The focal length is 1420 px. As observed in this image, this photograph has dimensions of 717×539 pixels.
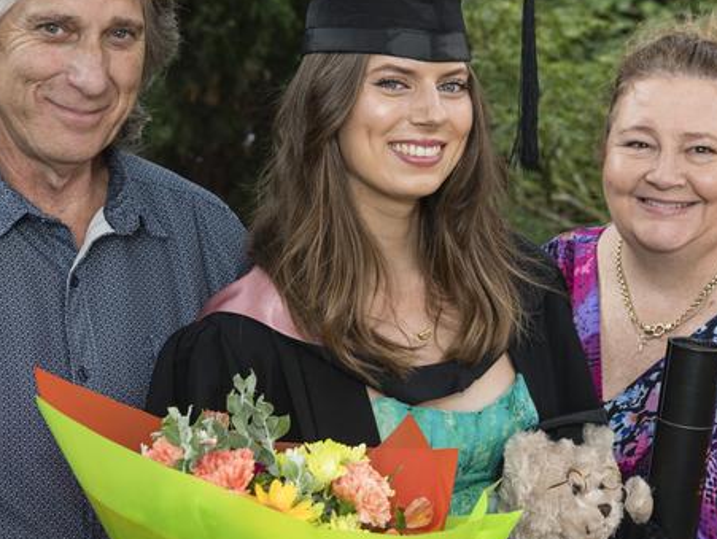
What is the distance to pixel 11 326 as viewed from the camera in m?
2.39

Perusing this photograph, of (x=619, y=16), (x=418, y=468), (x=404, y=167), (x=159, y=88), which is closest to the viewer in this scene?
(x=418, y=468)

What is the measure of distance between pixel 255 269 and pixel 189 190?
10.3 inches

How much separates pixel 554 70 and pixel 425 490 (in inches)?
140

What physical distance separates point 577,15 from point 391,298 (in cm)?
358

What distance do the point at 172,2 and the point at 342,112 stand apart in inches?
15.8

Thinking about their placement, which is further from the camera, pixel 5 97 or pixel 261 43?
pixel 261 43

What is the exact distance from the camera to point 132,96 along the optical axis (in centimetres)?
258

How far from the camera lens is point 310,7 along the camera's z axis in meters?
2.68

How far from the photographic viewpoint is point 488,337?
2.63 meters

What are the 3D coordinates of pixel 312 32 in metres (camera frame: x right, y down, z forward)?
(-0.09, -0.44, 2.63)

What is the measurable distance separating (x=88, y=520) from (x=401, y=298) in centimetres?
73

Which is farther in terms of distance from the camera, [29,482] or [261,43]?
[261,43]

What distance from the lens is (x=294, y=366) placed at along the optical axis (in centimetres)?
250

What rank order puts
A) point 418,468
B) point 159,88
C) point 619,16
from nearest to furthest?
point 418,468, point 159,88, point 619,16

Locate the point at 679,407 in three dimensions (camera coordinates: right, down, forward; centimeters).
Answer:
(54, 23, 241)

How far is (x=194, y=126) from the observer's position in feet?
17.6

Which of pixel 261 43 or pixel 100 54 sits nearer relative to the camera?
pixel 100 54

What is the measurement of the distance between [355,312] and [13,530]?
71cm

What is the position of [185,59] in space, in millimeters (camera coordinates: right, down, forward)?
(-649, -786, 5296)

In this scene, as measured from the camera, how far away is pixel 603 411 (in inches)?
105

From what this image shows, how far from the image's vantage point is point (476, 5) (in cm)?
572

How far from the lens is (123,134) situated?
2791mm
